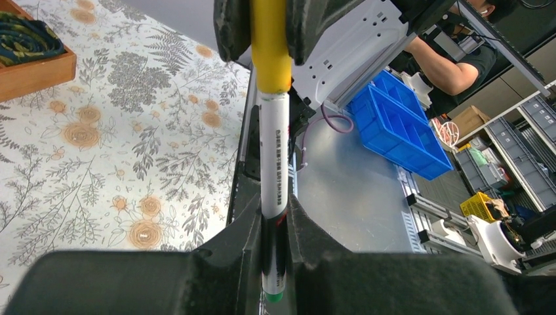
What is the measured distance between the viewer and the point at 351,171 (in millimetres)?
718

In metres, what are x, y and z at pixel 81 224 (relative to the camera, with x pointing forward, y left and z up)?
(0.337, 0.238, -0.078)

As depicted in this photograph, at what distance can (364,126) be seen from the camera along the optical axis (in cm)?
82.2

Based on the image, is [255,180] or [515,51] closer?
[255,180]

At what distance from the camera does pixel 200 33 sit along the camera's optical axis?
0.711 metres

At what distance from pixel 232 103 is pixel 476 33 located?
0.714 metres

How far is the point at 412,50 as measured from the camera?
118.3 cm

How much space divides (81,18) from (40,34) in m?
0.156

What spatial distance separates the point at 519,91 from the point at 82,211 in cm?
488.7

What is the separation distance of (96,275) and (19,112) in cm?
47.3

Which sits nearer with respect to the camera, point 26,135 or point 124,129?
point 26,135

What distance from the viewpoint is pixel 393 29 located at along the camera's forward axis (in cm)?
42.5

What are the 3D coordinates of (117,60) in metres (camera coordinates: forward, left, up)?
(0.511, 0.297, 0.182)

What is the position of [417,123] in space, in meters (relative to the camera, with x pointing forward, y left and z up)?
(0.992, -0.490, 0.130)

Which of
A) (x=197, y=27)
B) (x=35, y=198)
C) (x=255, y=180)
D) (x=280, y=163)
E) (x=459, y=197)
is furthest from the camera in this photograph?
(x=459, y=197)

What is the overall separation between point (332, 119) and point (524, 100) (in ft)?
13.529

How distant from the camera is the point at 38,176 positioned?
13.37 inches

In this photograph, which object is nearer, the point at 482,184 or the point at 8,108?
the point at 8,108

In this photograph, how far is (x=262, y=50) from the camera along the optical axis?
0.268 ft

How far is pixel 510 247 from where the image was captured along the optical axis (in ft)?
2.581

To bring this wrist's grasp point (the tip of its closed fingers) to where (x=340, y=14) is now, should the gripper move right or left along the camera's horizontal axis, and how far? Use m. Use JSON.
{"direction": "right", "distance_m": 0.027}

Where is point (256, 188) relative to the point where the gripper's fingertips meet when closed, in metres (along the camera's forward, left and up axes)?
(0.367, 0.040, -0.032)

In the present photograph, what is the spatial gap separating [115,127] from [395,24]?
455 mm

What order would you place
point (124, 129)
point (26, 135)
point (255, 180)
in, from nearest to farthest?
point (26, 135) → point (124, 129) → point (255, 180)

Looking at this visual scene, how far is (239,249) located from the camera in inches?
2.96

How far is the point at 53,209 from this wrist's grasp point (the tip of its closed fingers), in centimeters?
32.2

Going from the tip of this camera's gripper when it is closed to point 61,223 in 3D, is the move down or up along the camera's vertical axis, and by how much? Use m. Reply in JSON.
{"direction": "down", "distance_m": 0.055}
